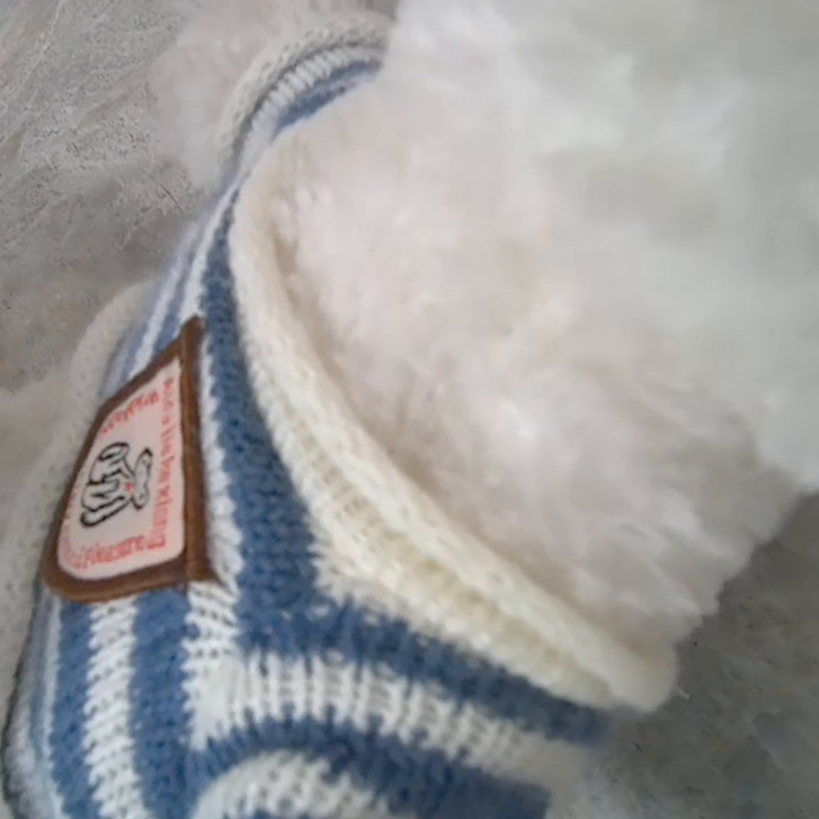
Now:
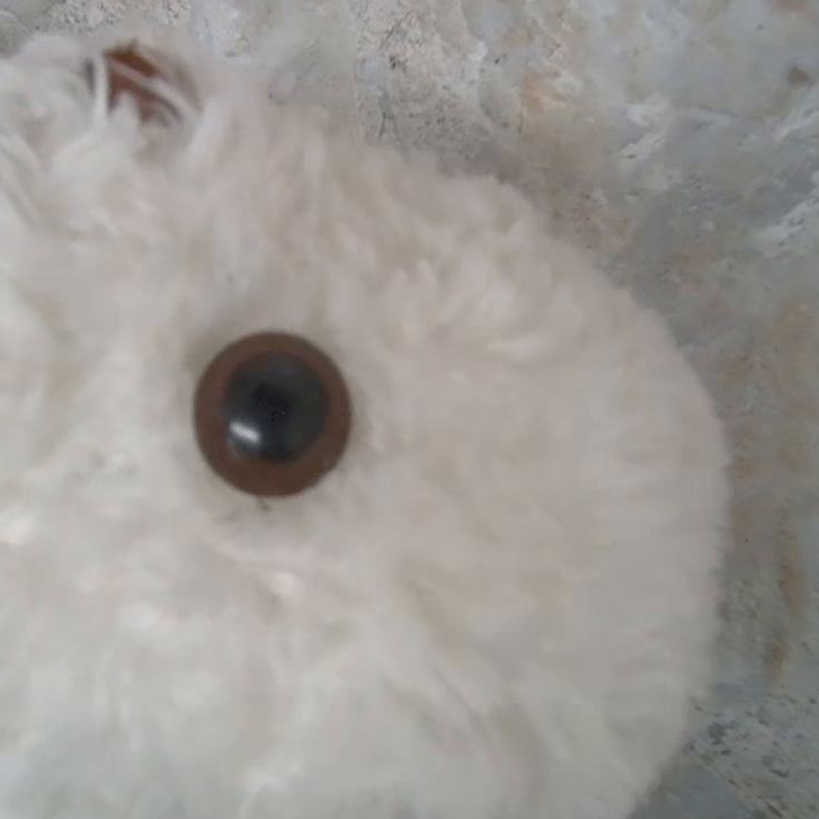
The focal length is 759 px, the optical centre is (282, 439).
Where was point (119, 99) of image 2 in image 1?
moved
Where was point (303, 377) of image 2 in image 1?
out of view
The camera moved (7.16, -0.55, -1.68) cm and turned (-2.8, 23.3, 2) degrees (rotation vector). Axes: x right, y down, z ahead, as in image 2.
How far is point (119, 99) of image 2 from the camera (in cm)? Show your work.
Same point in image 1: it moved, so can't triangulate
Depth by eye ≈ 8.3 cm
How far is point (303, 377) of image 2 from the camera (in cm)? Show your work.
Same point in image 1: out of view, so can't triangulate
Depth by eye ≈ 7.4 cm
